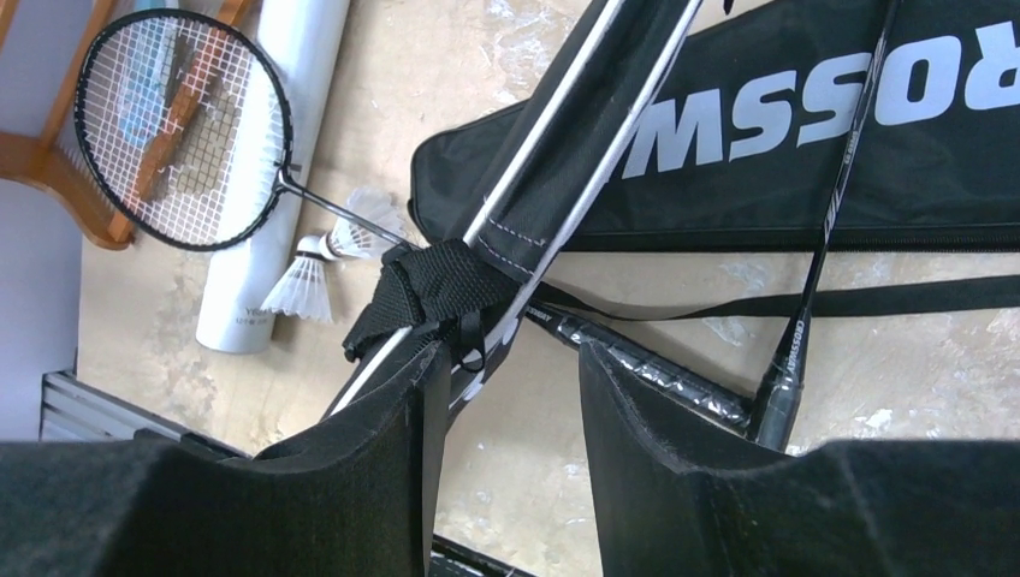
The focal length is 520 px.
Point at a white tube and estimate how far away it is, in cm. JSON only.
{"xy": [298, 24], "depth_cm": 42.6}
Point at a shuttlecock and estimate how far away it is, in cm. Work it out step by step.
Position in the image: (298, 295)
Endpoints: (296, 316), (312, 235)
Size in the image = √((312 - 296)² + (316 - 235)²) = 83 px
True size ≈ 7.7 cm
Distance from the camera = focal length × true size / size in the image = 520 × 7.7 / 83 = 48.2 cm
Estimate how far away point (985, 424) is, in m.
0.318
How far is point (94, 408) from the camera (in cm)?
65.4
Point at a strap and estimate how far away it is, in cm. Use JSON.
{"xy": [983, 293], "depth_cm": 31.3}
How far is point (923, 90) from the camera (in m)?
0.309
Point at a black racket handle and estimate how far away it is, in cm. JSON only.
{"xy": [703, 396], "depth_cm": 35.5}
